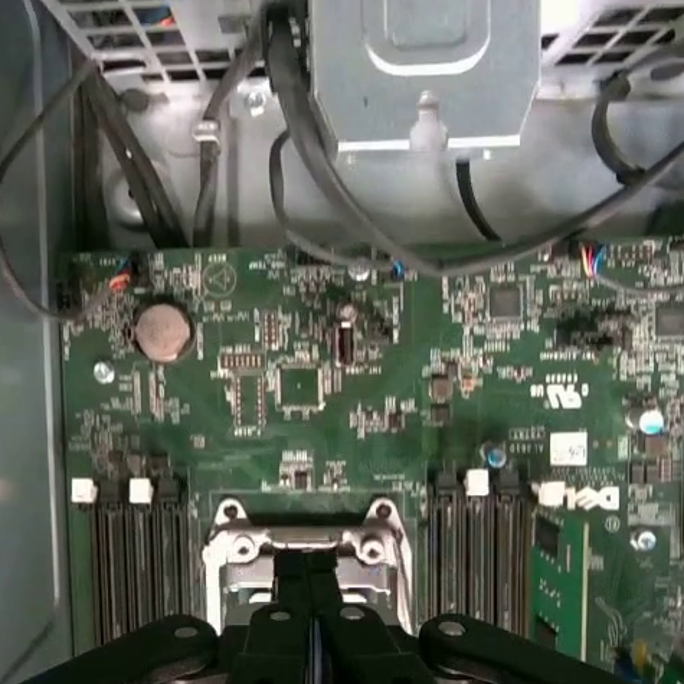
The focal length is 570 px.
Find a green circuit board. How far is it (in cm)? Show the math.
Location: (285, 411)
Edges: (65, 420), (683, 468)
Size in the image = sqrt((683 - 65)**2 + (468 - 420)**2) = 620 px
Actual size ~ 22.5 cm
Distance from the camera = focal length * actual size / size in the image = 570 * 22.5 / 620 = 20.7 cm
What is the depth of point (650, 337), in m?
0.200
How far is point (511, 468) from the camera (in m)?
0.196
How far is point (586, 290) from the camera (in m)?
0.201
